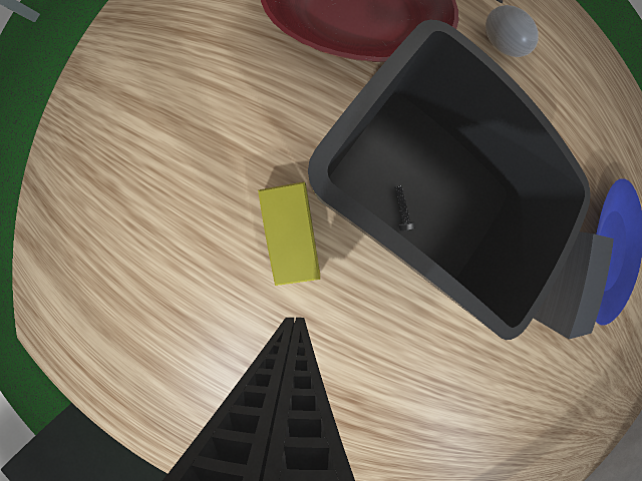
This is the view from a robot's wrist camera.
For the fingers to point right at the block at [289, 233], the wrist-cam view says move up.
For the fingers to point right at the bin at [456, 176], the wrist-cam view says move up.
For the fingers to point right at the ball, the wrist-cam view says move up.
